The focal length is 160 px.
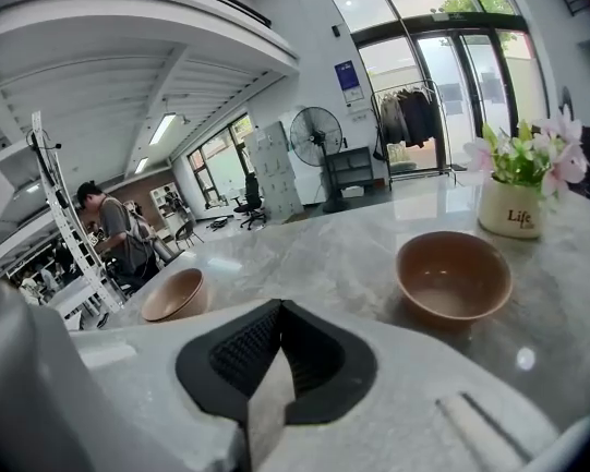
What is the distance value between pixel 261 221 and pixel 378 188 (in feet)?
8.377

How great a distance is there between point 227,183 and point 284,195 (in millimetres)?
2005

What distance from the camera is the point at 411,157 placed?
2455 mm

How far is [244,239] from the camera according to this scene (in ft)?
1.502

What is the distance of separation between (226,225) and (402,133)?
451.1 centimetres

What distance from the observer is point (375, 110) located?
2081mm

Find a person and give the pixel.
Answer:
(112,233)

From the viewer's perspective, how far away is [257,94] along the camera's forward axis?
263.5 centimetres

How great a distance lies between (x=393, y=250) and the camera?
24.1 cm

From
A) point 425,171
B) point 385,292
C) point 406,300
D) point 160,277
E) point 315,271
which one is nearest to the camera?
point 406,300

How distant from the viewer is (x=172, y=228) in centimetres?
471.0

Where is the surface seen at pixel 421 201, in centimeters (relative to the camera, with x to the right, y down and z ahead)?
(29.4, -7.5, 32.9)

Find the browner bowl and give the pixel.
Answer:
[453, 274]

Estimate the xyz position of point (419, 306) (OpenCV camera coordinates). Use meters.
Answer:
(0.107, 0.062, 0.121)

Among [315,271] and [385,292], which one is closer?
[385,292]

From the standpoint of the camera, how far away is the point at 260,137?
107.95 inches

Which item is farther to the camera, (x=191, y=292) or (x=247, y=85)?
(x=247, y=85)

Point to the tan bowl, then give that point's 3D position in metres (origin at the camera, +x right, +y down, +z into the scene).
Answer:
[173, 295], at (-0.222, 0.117, 0.258)

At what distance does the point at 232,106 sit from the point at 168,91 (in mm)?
1611

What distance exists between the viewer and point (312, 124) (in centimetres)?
230.2
